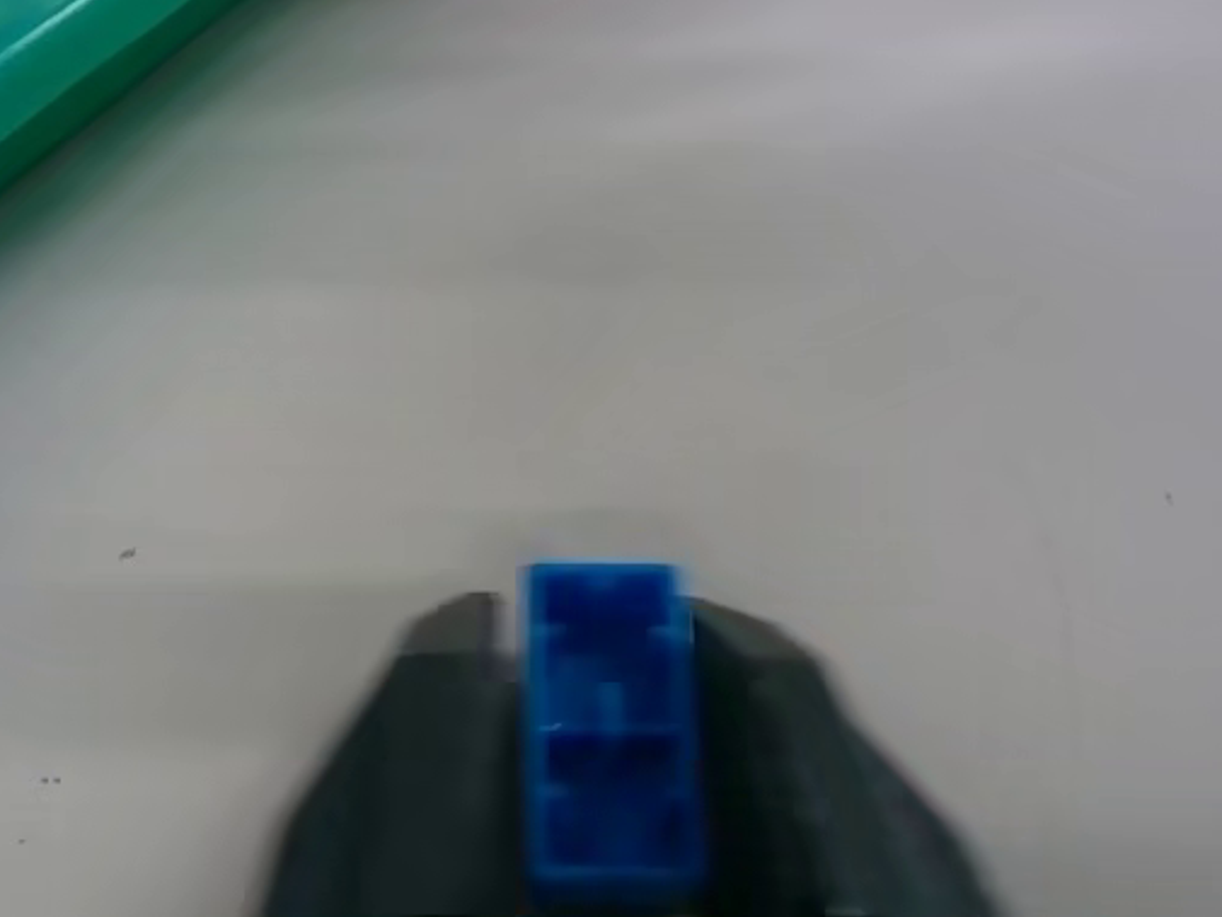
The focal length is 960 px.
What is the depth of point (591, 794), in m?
0.082
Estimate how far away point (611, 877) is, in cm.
7.8
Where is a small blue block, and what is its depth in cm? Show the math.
Position in the image: (611, 729)
Endpoints: (615, 562), (615, 906)
Size in pixels = 906 − 562 = 344 px
Actual size ≈ 3.1 cm
Distance from the camera = focal length × actual size / size in pixels = 960 × 3.1 / 344 = 8.7 cm
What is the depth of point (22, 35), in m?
0.124
